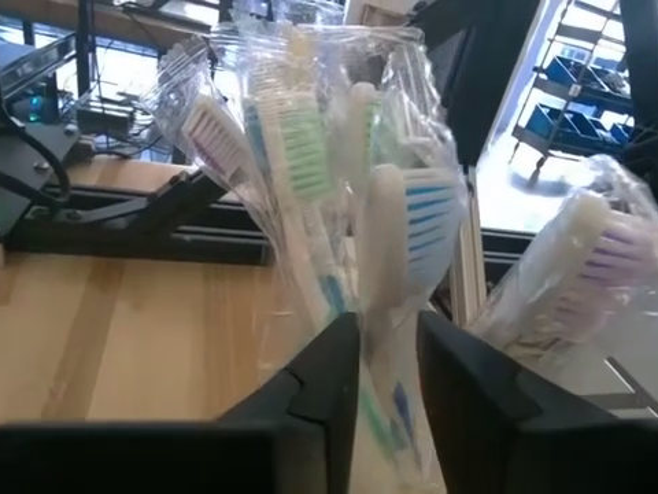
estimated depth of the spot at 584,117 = 378.2 cm
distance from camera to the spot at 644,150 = 42.2 cm
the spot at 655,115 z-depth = 42.1 cm
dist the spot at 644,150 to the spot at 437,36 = 27.7 cm
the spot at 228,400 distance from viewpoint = 24.2 cm
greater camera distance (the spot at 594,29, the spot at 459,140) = the spot at 594,29
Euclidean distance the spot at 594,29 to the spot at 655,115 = 415.8 cm
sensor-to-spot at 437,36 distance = 29.2 cm
